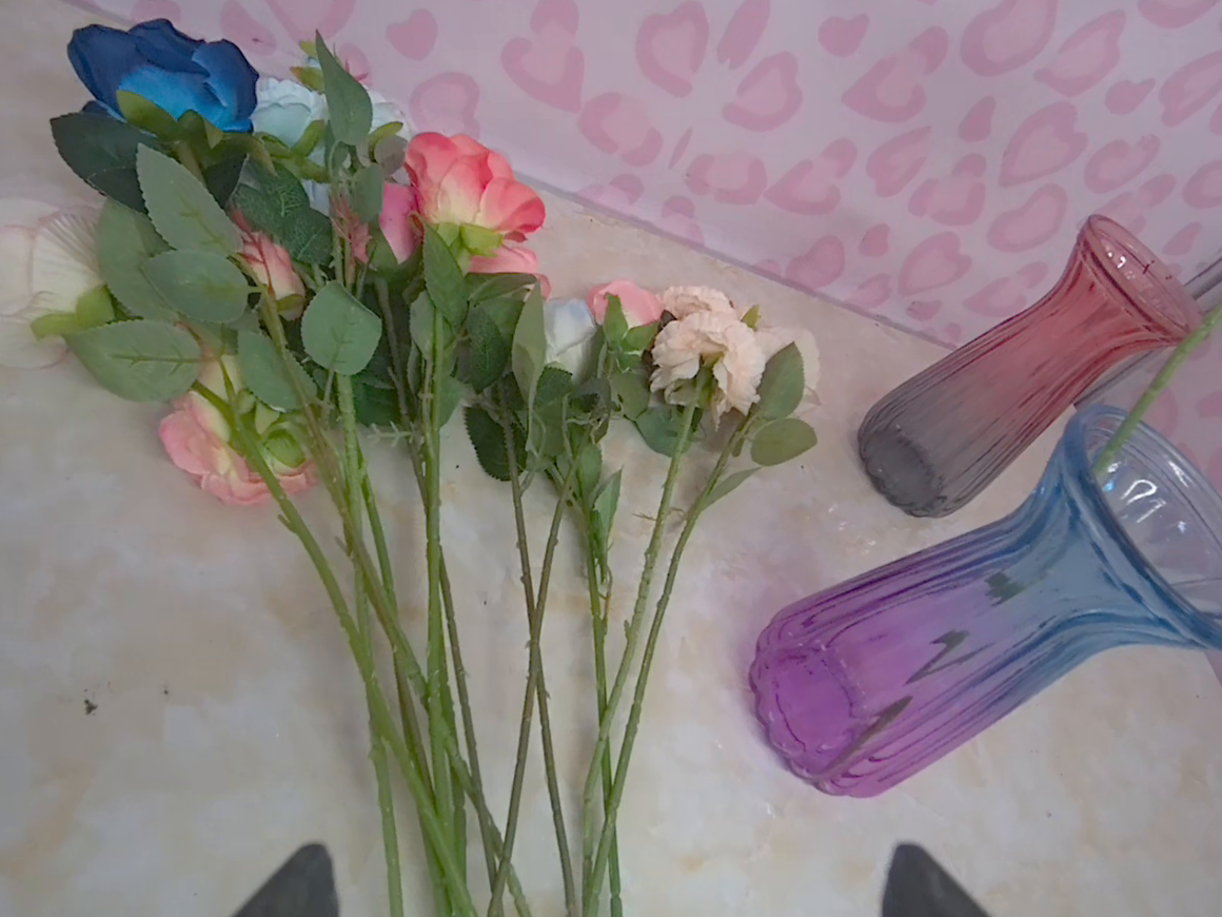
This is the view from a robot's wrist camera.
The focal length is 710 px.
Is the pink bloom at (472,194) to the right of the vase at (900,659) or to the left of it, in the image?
left
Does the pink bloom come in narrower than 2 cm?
no
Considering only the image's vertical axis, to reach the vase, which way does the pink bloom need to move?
down
